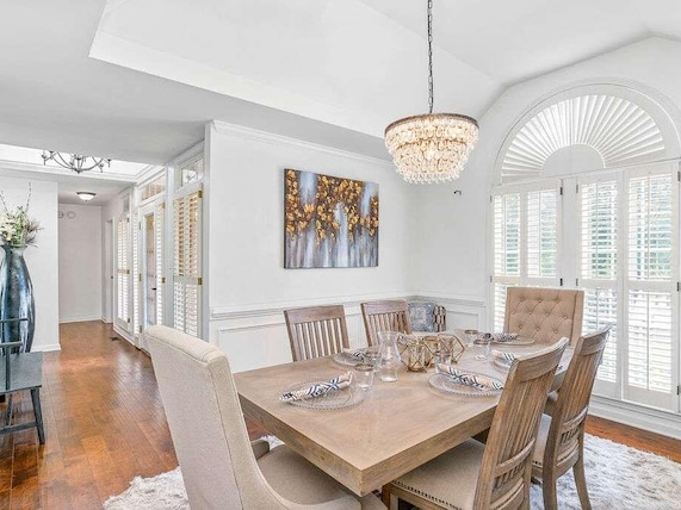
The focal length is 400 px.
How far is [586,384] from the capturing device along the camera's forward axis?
70.5 inches

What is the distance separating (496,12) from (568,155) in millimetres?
1480

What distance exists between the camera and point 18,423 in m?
3.33

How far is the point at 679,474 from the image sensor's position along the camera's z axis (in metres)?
2.40

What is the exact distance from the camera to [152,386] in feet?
13.9

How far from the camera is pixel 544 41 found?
123 inches

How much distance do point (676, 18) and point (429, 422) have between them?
3095 millimetres

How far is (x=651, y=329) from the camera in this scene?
3.07 metres

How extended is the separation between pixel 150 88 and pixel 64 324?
711cm

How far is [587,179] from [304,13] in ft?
8.78

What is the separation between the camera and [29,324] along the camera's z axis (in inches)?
195

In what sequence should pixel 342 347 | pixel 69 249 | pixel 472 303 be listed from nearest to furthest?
1. pixel 342 347
2. pixel 472 303
3. pixel 69 249

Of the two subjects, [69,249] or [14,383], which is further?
[69,249]

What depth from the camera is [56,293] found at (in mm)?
5961

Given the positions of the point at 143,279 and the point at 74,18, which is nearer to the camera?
the point at 74,18

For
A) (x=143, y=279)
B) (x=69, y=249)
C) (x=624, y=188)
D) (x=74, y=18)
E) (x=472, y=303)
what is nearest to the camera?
(x=74, y=18)

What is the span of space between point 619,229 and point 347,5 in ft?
8.97

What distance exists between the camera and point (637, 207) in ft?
10.3

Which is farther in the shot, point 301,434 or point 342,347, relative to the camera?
point 342,347

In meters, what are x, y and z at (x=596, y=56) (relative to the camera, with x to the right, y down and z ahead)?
(2.18, -1.69, 3.34)

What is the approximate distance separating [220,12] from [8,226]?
3.76 m

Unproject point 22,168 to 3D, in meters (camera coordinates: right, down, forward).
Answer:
(-4.07, -1.10, 5.20)

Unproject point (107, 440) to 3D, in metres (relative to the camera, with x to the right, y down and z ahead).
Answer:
(-1.72, 1.37, 3.00)
